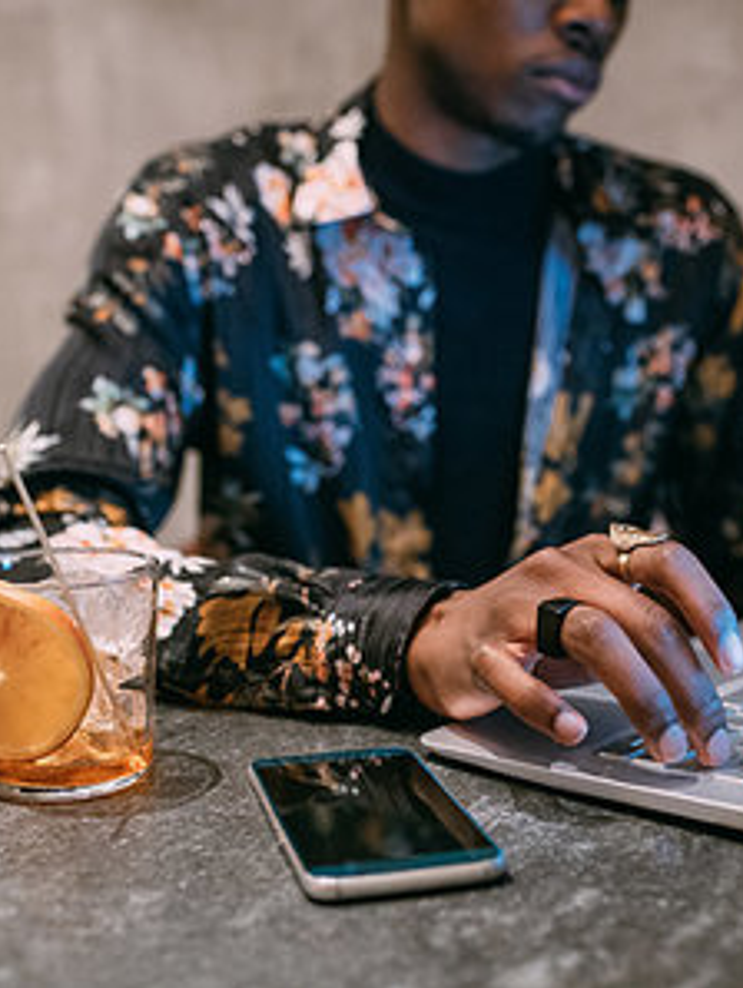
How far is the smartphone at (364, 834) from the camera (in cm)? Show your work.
Opposite edges: (251, 765), (507, 870)
Actual span across the line of sight ≈ 13.2 cm
Span in the image = √((507 − 251)² + (870 − 765)²) = 277 px
Focal length ≈ 1170 px
Depth = focal length × actual span / span in the image = 1170 × 13.2 / 277 = 55.8 cm
